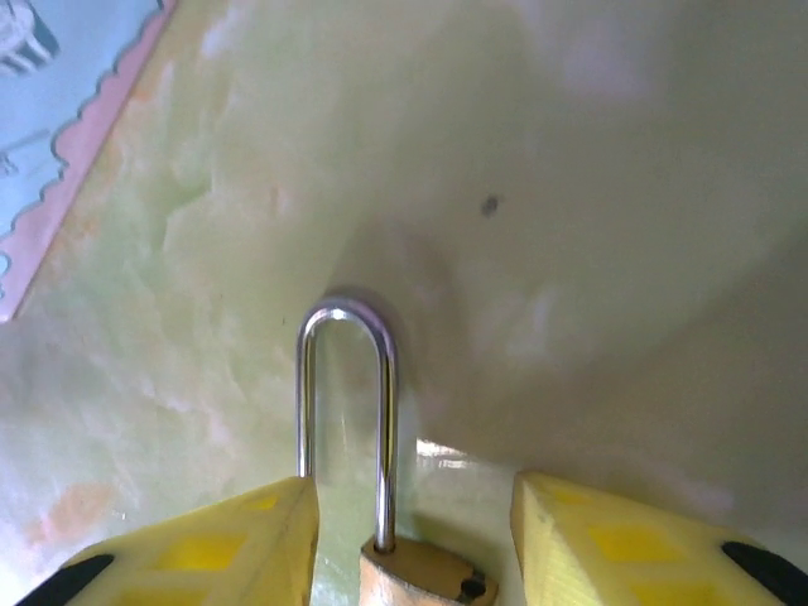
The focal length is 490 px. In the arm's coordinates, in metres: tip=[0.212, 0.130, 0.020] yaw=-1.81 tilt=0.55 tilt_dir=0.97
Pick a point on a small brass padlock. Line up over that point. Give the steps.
Small brass padlock: pixel (423, 578)
Going straight down, the gripper lands at: (441, 469)
Offset right in the image ≈ 0.000 m
Offset up in the image ≈ -0.021 m
Image right, in the arm's axes = (cos(yaw), sin(yaw)) = (cos(-1.81), sin(-1.81)) = (-0.237, -0.972)
Image up, in the arm's axes = (-sin(yaw), cos(yaw)) = (0.972, -0.237)
Move = offset right * image right + offset up * image up = 0.000 * (-0.237, -0.972) + (-0.021) * (0.972, -0.237) = (-0.020, 0.005) m
Goal = tip + move = (0.212, 0.130) + (-0.020, 0.005) = (0.192, 0.135) m
Distance to move = sqrt((-0.020)^2 + 0.005^2) = 0.021 m
Lined up to begin with (within 0.02 m)? 0.021 >= 0.02, so no
